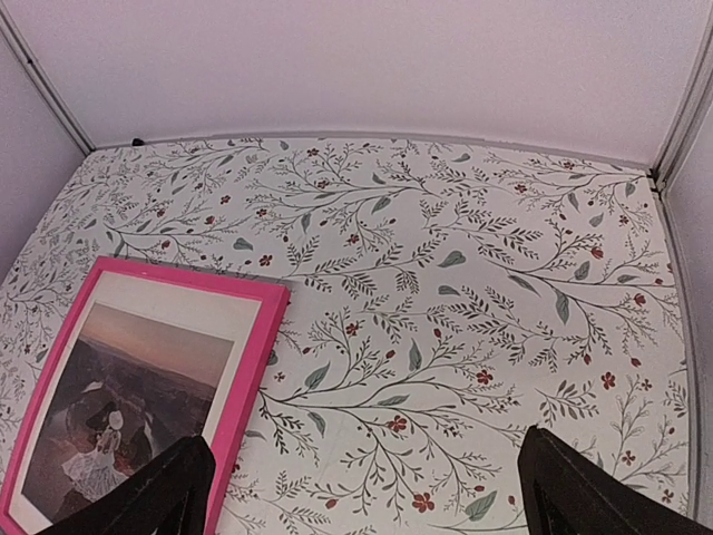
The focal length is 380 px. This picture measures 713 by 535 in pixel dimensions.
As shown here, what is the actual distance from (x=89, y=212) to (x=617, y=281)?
0.833 m

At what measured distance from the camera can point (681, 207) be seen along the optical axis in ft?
1.274

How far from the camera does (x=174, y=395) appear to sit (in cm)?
35.6

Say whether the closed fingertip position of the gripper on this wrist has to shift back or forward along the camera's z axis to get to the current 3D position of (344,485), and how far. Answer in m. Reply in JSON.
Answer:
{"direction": "forward", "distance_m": 0.201}

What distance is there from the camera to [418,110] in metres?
0.509

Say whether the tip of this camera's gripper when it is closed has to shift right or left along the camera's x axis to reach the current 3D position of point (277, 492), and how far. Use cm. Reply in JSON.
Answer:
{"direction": "left", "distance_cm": 7.5}

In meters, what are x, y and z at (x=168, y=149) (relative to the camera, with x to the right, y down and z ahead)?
(-0.359, -0.218, 0.635)

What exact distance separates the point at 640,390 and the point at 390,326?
26.5cm

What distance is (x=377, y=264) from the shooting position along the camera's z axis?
0.417 meters

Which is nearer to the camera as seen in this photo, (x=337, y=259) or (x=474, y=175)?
(x=337, y=259)

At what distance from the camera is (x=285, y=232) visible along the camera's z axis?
1.526 feet

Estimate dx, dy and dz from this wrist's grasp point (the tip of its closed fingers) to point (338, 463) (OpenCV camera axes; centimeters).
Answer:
(-2.0, 12.3, 21.4)

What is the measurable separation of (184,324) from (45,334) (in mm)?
293

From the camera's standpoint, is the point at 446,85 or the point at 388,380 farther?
the point at 446,85

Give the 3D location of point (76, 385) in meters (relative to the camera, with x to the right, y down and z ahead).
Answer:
(-0.362, 0.153, 0.377)

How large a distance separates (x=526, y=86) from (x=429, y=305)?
315 mm

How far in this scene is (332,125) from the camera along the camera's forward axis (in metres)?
0.564

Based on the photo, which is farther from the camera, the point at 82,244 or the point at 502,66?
the point at 82,244

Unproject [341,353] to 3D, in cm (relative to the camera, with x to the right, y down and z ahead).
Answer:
(-1.7, 8.6, 36.6)

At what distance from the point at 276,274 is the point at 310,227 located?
7.3cm

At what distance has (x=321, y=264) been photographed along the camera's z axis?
42.9 cm

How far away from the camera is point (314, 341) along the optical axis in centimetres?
37.8

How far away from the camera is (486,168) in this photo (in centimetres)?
47.3

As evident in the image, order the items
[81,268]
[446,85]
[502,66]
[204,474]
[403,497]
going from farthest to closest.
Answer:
1. [81,268]
2. [446,85]
3. [502,66]
4. [403,497]
5. [204,474]

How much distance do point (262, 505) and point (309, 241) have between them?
29.6 centimetres

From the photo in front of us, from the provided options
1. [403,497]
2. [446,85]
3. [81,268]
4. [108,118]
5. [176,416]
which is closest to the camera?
[403,497]

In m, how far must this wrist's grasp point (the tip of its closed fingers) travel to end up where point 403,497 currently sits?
0.241
